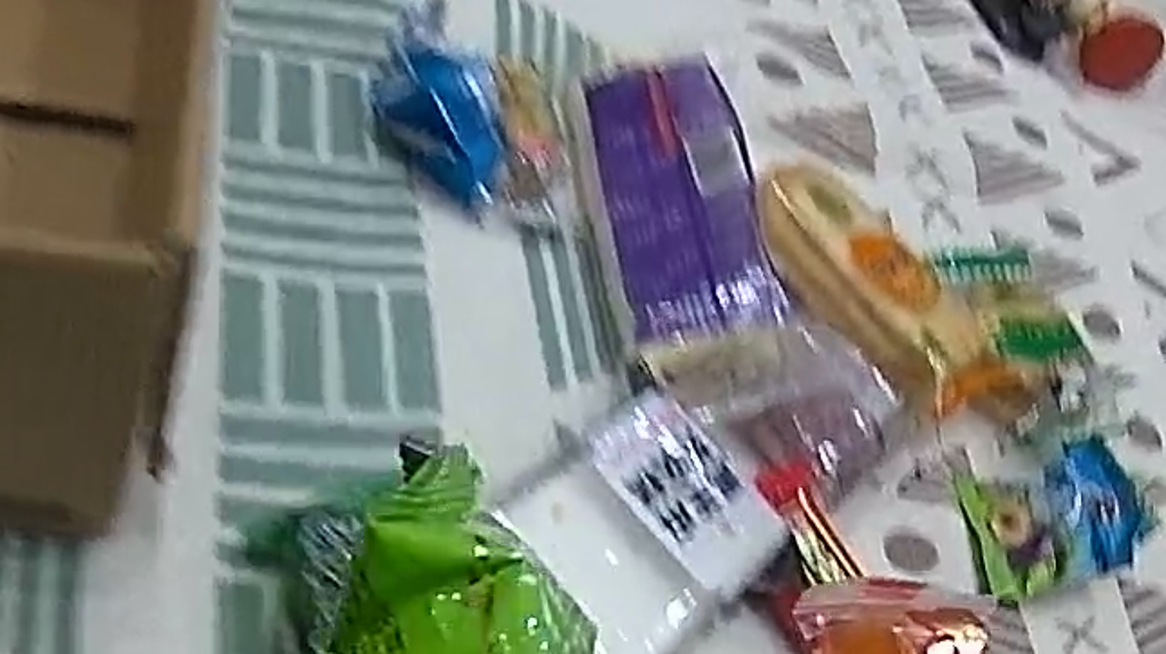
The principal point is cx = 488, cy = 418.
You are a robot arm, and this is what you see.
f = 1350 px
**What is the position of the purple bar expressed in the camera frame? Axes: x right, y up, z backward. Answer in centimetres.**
6.2, 5.4, -37.7

